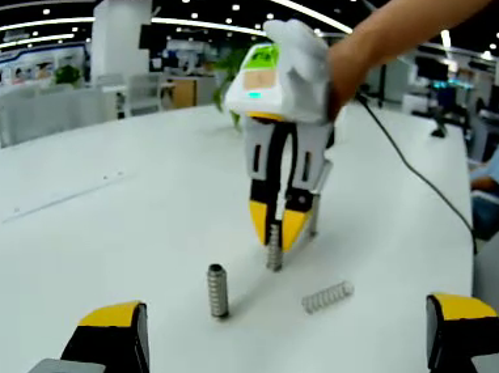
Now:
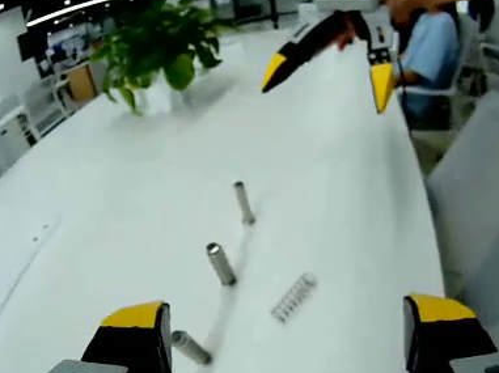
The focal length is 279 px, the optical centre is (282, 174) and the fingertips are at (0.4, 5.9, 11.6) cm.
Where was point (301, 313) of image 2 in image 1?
[331, 313]
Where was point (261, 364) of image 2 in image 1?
[282, 347]
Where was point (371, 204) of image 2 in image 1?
[421, 253]
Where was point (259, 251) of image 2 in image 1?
[311, 255]
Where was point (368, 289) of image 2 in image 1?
[401, 309]
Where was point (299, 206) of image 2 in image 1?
[358, 235]
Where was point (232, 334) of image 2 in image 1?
[261, 310]
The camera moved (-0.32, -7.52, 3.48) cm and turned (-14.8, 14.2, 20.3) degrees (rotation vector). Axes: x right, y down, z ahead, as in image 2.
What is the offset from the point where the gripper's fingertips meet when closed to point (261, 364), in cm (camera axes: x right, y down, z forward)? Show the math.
In image 1: (282, 347)
Lens distortion: too large to triangulate
Depth ≈ 19.4 cm
Right of the camera ≈ -1.8 cm
Down from the camera ≈ 16.0 cm
Offset = (right, down, depth) - fingertips = (-1.8, 16.0, 19.4) - (0.4, 5.9, 11.6) = (-2.2, 10.1, 7.8) cm
Between the fingers? no
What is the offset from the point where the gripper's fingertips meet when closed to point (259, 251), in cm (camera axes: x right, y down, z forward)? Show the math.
In image 1: (311, 255)
Lens distortion: small
With the camera's turn undone = (311, 255) rotated by (14.8, -14.2, -20.3) degrees = (256, 179)
Disparity in y = 179 - 251 = -72 px
Pixels from centre = 179 - 174 = 5 px
Depth = (focal length × move down - pixels from centre × move ahead) / disparity = (279 × (-7.52) - 5 × 3.48) / (-72) = (-2098.08 - 17.4) / (-72) = -2115.48 / (-72) = 29.4 cm
Right of the camera ≈ -2.5 cm
Down from the camera ≈ 8.4 cm
Offset = (right, down, depth) - fingertips = (-2.5, 8.4, 29.4) - (0.4, 5.9, 11.6) = (-2.9, 2.5, 17.8) cm
Between the fingers? no
